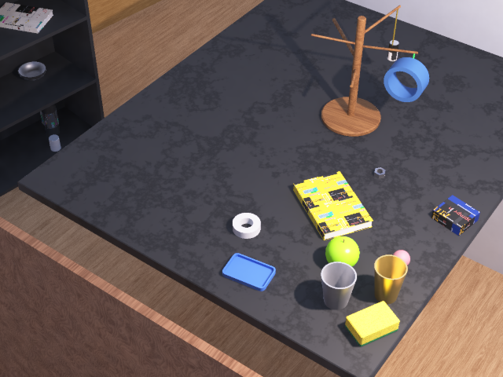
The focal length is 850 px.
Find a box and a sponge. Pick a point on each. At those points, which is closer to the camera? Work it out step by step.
Box: pixel (455, 215), depth ≈ 197.4 cm
Sponge: pixel (372, 323), depth ≈ 173.7 cm
Compare the depths: 173.7 < 197.4
Answer: sponge
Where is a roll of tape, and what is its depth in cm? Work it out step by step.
Location: (246, 220)
Edge pixels: (233, 225), (259, 225)
Size in the image = 259 - 233 = 26 px
Actual size ≈ 6.2 cm
Distance = focal length * actual size / size in the image = 850 * 6.2 / 26 = 202.7 cm
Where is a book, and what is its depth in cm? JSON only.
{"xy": [332, 206], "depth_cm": 200.3}
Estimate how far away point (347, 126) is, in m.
2.231
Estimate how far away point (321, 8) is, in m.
2.684
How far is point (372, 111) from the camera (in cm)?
227.8
